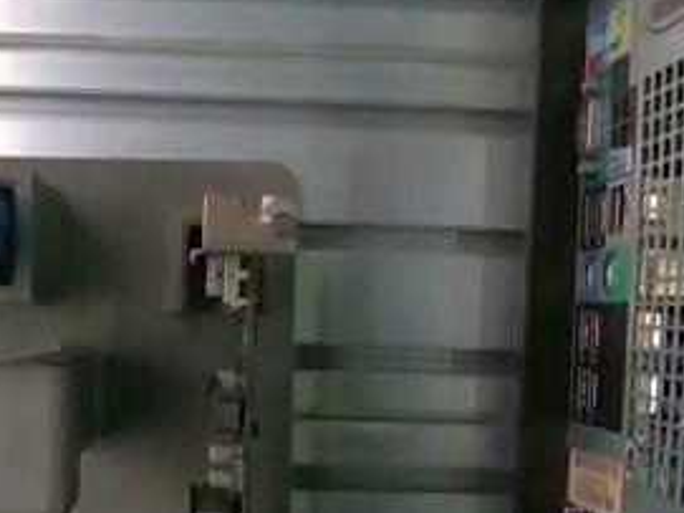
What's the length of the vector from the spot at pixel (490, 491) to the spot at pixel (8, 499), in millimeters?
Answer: 200 mm
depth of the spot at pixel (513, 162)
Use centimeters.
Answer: 34.2 cm
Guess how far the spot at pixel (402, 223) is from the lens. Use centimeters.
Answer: 33.6 cm
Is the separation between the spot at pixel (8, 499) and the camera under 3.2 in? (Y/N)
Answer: N
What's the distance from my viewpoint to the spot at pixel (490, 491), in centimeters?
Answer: 33.6 cm
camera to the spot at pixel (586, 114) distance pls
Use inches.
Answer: 12.5 in
